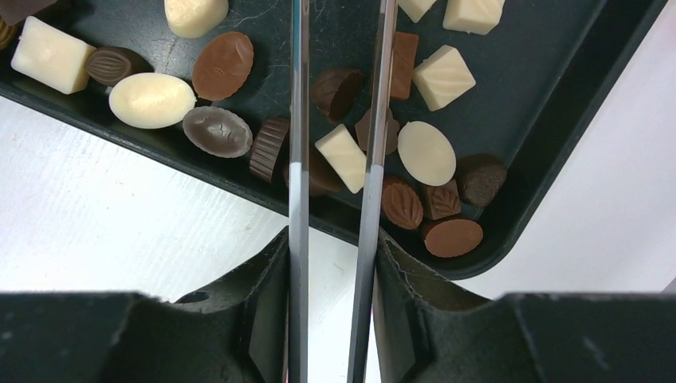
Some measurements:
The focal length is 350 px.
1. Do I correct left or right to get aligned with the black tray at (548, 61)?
right
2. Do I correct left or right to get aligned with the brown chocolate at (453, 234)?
right
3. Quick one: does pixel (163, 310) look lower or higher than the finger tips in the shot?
lower
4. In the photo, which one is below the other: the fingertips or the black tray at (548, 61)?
the fingertips
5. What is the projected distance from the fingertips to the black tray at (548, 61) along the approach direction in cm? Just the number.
10.4
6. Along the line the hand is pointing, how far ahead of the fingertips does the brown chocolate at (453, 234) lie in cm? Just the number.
2.8
